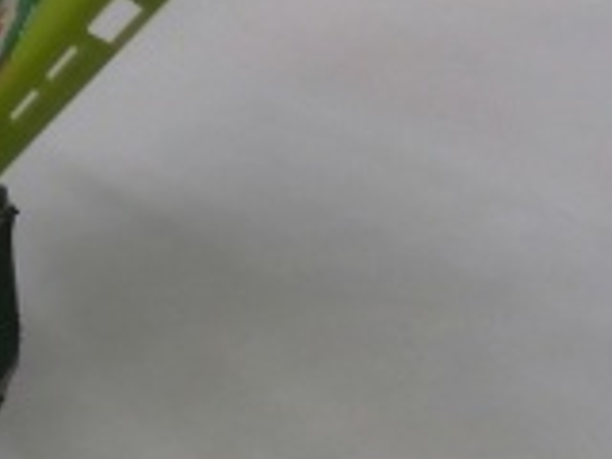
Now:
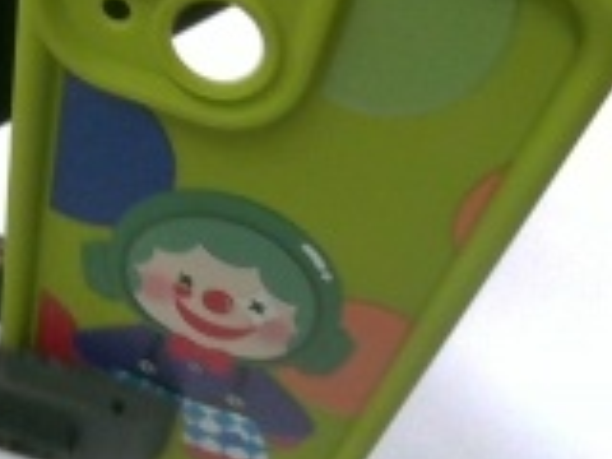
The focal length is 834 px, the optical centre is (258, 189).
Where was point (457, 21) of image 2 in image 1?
out of view
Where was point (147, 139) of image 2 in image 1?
moved
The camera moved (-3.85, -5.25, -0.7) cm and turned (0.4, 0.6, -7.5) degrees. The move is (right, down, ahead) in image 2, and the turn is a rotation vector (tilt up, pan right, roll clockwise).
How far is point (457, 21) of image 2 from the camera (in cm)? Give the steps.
Same point in image 1: out of view, so can't triangulate
Estimated depth ≈ 9.7 cm
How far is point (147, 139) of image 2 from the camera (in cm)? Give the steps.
Same point in image 1: it moved, so can't triangulate
Estimated depth ≈ 12.2 cm
